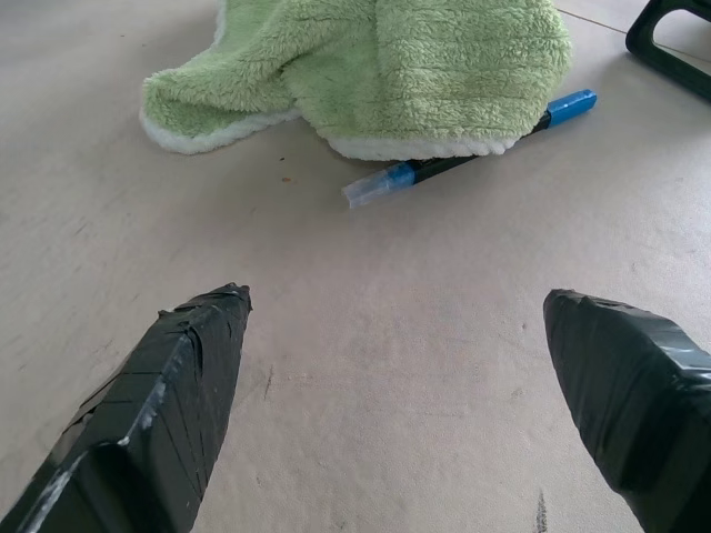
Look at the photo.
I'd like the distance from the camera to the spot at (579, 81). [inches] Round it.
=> Close to 9 in.
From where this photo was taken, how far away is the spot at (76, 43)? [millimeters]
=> Looks like 261 mm.
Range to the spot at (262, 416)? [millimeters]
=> That's 137 mm.
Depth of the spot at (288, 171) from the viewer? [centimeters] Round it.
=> About 20 cm.
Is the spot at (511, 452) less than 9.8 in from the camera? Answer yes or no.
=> Yes
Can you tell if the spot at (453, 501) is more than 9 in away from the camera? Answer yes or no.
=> No
